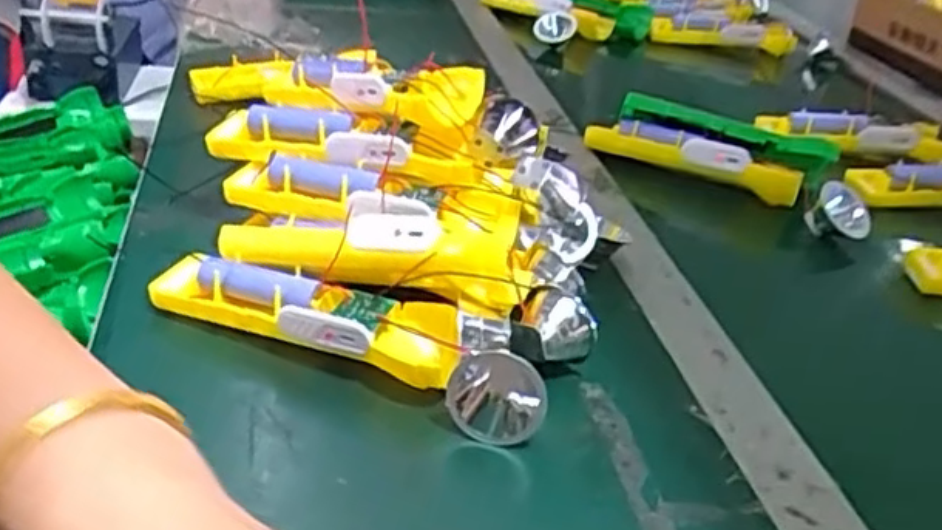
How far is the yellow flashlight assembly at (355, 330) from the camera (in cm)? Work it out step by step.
Edges: (186, 255), (548, 406)
Actual size ~ 19.7 cm
Apparent size = sqrt((548 - 186)**2 + (406 - 255)**2) = 392 px
Focal length ~ 870 px
Distance = focal length * actual size / apparent size = 870 * 19.7 / 392 = 43.7 cm
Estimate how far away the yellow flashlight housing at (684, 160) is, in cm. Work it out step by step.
Edges: (586, 127), (799, 193)
Actual size ~ 17.8 cm
Apparent size = sqrt((799 - 586)**2 + (193 - 127)**2) = 223 px
Distance = focal length * actual size / apparent size = 870 * 17.8 / 223 = 69.4 cm
